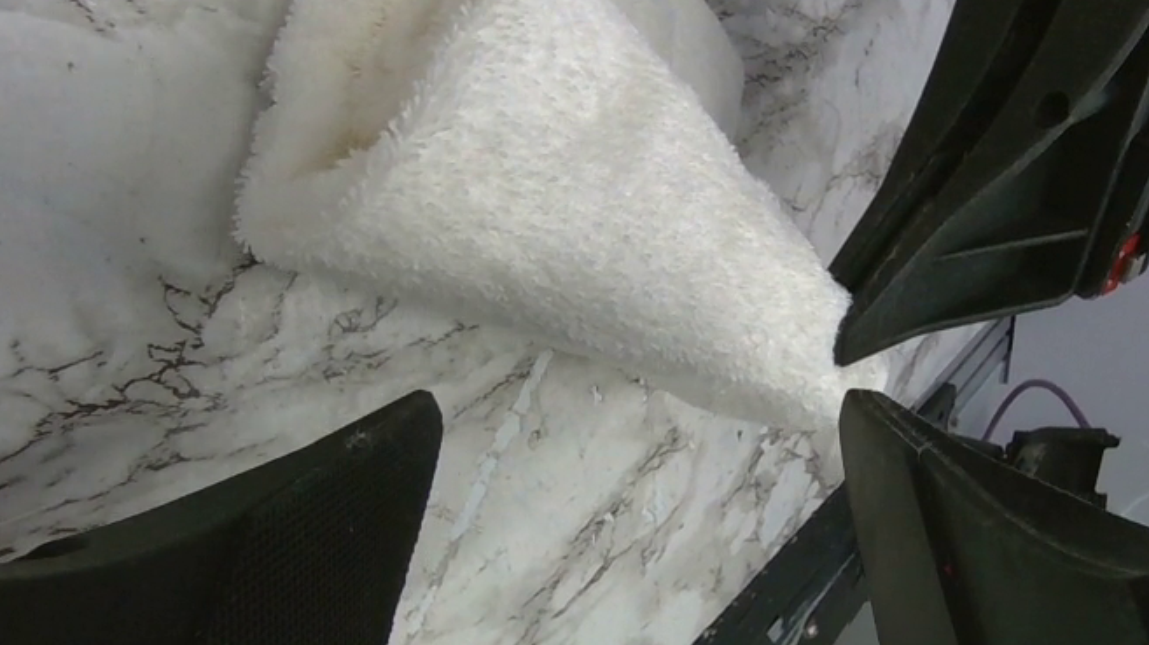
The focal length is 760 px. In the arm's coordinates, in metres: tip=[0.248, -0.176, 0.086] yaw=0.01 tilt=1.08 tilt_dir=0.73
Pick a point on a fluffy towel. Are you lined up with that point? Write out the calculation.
Fluffy towel: pixel (495, 170)
Spot straight below the gripper: (396, 342)
Offset right in the image ≈ -0.016 m (measured parallel to the ground, though from here the point appears right of the landing spot)
Offset up in the image ≈ 0.046 m
Image right, in the arm's axes = (cos(yaw), sin(yaw)) = (cos(0.01), sin(0.01)) = (1.000, 0.010)
Image up, in the arm's axes = (-sin(yaw), cos(yaw)) = (-0.010, 1.000)
Move = offset right × image right + offset up × image up = -0.016 × (1.000, 0.010) + 0.046 × (-0.010, 1.000) = (-0.016, 0.046) m
Target = tip + move = (0.248, -0.176) + (-0.016, 0.046) = (0.232, -0.130) m
Distance to move = √((-0.016)² + 0.046²) = 0.049 m
Lined up (within 0.02 m)? 0.049 ≥ 0.02, so no
